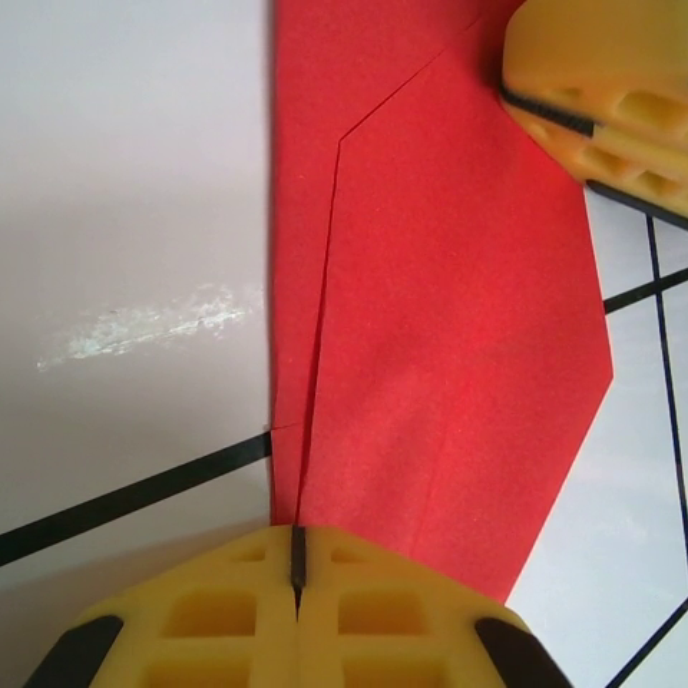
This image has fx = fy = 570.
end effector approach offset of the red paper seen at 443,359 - 3.3 centimetres
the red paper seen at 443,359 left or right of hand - right
